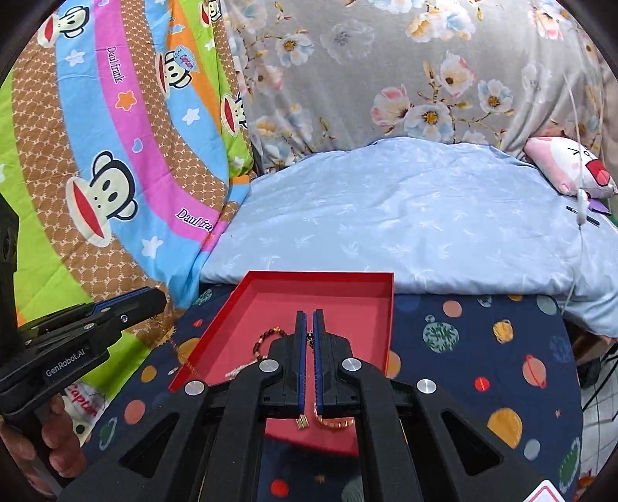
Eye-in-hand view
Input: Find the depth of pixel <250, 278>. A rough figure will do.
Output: Its depth is about 40 cm.
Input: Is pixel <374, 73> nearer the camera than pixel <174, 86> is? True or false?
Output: False
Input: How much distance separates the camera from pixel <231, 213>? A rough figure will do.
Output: Somewhere near 64 cm.
